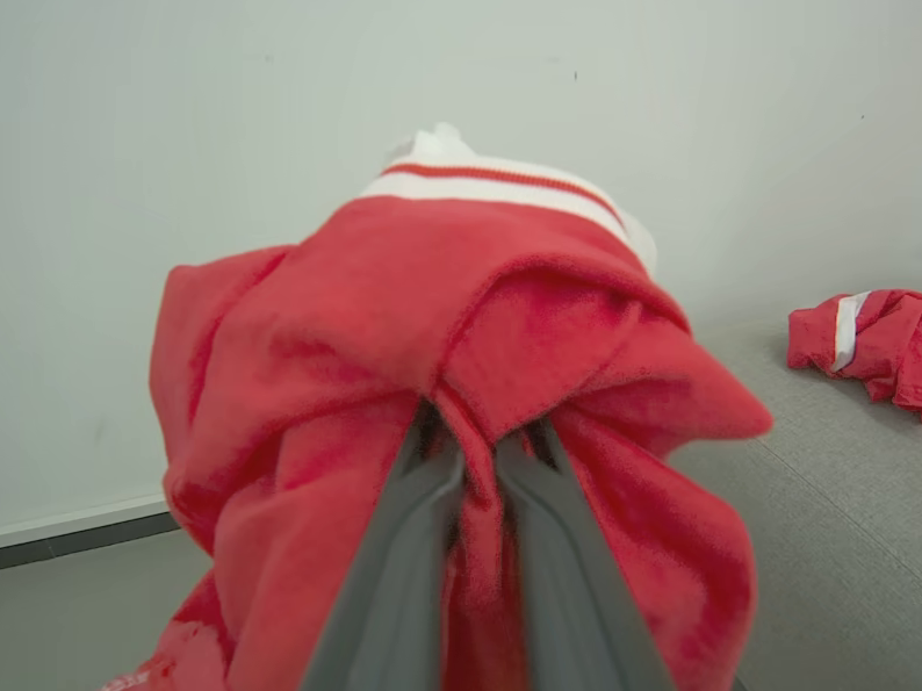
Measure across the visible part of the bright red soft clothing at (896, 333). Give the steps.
Actual size: about 11.3 cm
Edges: (871, 398), (913, 291)
Size in the image = sqrt((913 - 871)^2 + (398 - 291)^2) = 115 px
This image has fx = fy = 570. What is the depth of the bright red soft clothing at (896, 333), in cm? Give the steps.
Depth = focal length * actual size / size in the image = 570 * 11.3 / 115 = 56.0 cm
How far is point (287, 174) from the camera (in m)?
0.64
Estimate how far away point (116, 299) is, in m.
0.63
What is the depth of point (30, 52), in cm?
49.5
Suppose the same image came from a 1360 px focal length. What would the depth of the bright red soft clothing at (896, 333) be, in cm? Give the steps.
Depth = focal length * actual size / size in the image = 1360 * 11.3 / 115 = 133.6 cm
